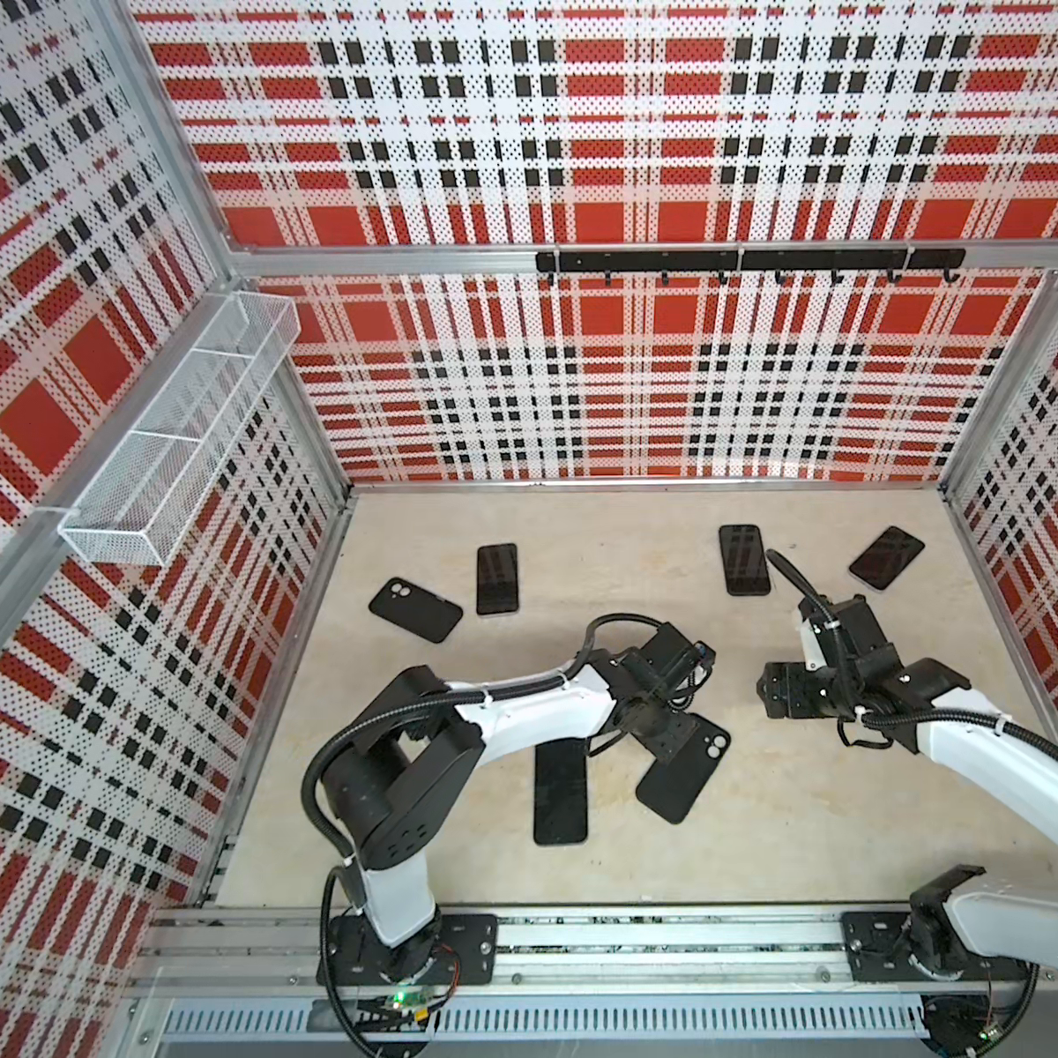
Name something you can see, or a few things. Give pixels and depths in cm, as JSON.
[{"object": "aluminium front rail", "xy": [238, 948], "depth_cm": 76.4}, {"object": "black phone case", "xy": [406, 603], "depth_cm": 106.7}, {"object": "black hook rail", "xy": [549, 263], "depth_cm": 89.1}, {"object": "black phone far left upright", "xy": [498, 585], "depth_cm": 107.8}, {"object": "black phone", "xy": [895, 551], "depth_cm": 116.0}]
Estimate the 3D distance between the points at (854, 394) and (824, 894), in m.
0.793
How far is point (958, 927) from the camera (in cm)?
62.7
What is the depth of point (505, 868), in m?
0.805
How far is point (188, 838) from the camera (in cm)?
83.9
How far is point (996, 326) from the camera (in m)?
1.020
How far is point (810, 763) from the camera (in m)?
0.896
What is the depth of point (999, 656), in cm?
99.6
